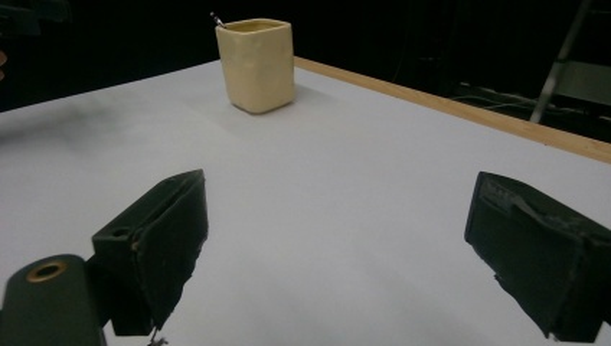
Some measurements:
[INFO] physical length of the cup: 13.8 cm
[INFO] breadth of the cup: 9.7 cm
